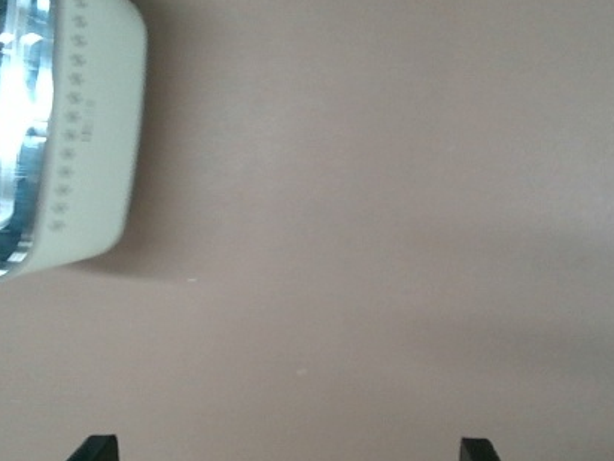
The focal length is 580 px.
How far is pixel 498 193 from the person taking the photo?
1.748 ft

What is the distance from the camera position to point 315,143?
545 mm

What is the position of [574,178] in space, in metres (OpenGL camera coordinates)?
(0.247, 0.048, -0.526)

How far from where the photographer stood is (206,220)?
0.558 meters

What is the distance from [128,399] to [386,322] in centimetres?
26.8

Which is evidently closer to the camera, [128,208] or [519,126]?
[519,126]

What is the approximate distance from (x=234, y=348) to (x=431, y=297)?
0.196 metres

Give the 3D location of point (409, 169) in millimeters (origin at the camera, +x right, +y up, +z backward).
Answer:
(95, 57, -539)

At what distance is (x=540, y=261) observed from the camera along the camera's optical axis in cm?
53.3

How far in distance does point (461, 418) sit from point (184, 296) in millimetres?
294

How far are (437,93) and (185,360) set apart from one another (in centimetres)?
35.1

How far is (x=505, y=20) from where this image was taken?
524 mm

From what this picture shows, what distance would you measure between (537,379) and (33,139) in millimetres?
475

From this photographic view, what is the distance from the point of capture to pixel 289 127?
546mm

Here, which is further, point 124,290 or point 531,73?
point 124,290

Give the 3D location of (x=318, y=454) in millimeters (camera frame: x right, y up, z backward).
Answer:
(11, -221, -562)

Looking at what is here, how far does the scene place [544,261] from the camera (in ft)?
1.748

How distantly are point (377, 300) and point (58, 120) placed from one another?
12.29 inches

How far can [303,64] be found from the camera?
1.779 ft

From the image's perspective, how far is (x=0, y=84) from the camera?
40.0 cm
